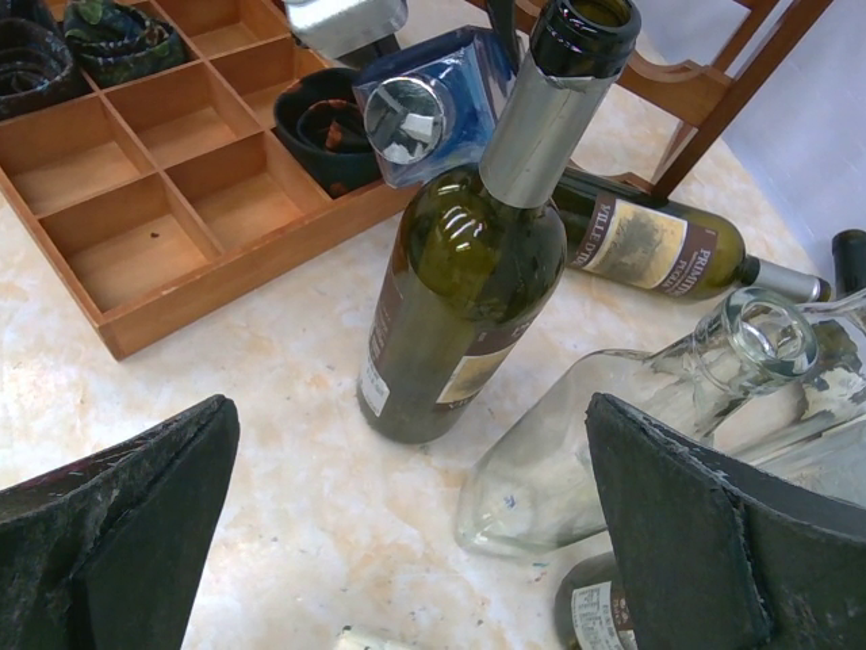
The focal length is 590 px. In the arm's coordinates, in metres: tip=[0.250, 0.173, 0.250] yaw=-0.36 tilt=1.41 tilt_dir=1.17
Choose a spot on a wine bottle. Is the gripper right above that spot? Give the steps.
Wine bottle: pixel (476, 260)
Where the gripper would land: (323, 560)
Gap right in the image ≈ 0.034 m
Gap up in the image ≈ 0.082 m
Image right, in the arm's axes = (cos(yaw), sin(yaw)) = (cos(-0.36), sin(-0.36)) = (0.936, -0.352)
Image up, in the arm's axes = (-sin(yaw), cos(yaw)) = (0.352, 0.936)
Move = gap right × image right + gap up × image up = 0.034 × (0.936, -0.352) + 0.082 × (0.352, 0.936) = (0.061, 0.065) m
Target = tip + move = (0.250, 0.173) + (0.061, 0.065) = (0.311, 0.238) m
Length of the move = √(0.061² + 0.065²) = 0.089 m
Lined up (within 0.02 m)? 0.089 ≥ 0.02, so no
